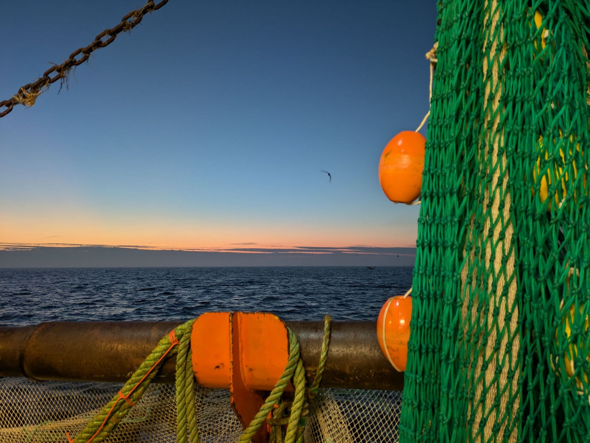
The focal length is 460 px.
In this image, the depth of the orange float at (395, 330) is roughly 120.9cm.
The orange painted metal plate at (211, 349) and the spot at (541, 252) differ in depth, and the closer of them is the spot at (541, 252).
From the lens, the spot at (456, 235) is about 105.8cm away.
